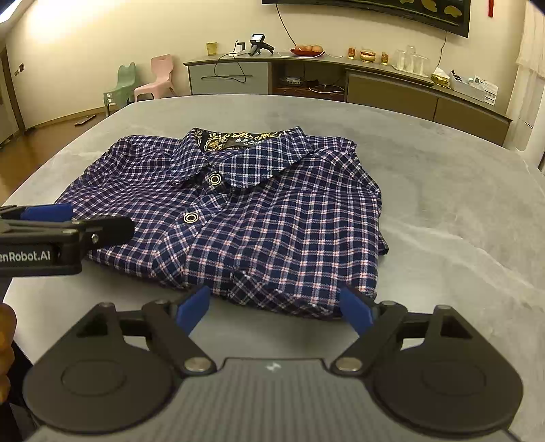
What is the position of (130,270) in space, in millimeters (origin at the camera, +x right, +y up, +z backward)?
(-128, -33, -196)

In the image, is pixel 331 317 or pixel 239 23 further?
pixel 239 23

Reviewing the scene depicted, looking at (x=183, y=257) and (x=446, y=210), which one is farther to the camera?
(x=446, y=210)

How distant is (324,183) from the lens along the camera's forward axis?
0.282m

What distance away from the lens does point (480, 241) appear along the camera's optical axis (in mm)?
249

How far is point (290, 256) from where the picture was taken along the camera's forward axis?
7.21 inches

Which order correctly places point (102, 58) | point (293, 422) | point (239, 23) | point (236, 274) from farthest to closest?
point (102, 58)
point (239, 23)
point (236, 274)
point (293, 422)

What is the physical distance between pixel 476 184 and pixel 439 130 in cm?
23.8

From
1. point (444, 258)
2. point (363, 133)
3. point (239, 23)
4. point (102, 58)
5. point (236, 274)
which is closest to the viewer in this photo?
point (236, 274)

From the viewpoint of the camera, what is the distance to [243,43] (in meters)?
1.471

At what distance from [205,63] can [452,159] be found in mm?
1667

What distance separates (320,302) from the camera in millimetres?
166

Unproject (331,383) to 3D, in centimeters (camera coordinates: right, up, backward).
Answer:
(1.3, -3.5, -5.1)

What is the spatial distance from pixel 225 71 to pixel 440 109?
4.647 ft

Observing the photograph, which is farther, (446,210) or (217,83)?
(217,83)

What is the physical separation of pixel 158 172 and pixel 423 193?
1.232ft

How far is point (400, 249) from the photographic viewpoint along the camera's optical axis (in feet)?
0.795

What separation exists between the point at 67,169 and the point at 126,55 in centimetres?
230.8

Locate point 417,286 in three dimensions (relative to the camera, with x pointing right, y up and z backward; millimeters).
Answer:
(133, -51, -211)

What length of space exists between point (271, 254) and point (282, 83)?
5.637ft

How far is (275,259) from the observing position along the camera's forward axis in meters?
0.178

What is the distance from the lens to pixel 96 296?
0.203m

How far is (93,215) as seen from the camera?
24.6cm
